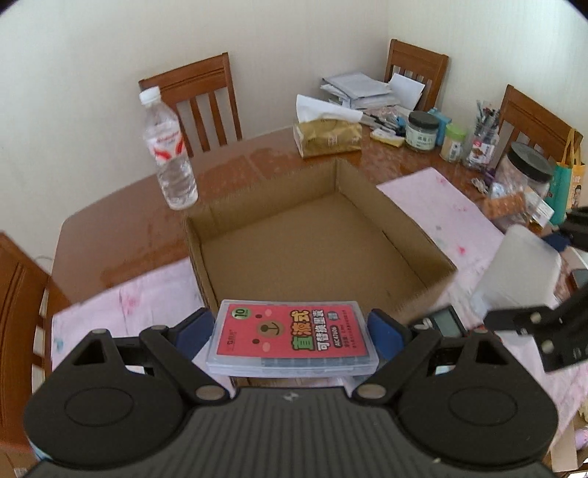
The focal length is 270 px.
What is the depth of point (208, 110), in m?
1.046
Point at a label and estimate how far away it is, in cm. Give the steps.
Position in the image: (266, 331)
Edges: (222, 330), (361, 331)
Apparent size = √((361 − 222)² + (331 − 330)²) = 139 px
Real size ≈ 7.4 cm
Depth = focal length × real size ÷ apparent size = 270 × 7.4 ÷ 139 = 14.4 cm
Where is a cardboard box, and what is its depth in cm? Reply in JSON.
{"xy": [313, 233], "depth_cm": 38.8}
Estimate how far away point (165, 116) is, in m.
0.353
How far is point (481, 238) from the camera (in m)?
0.373
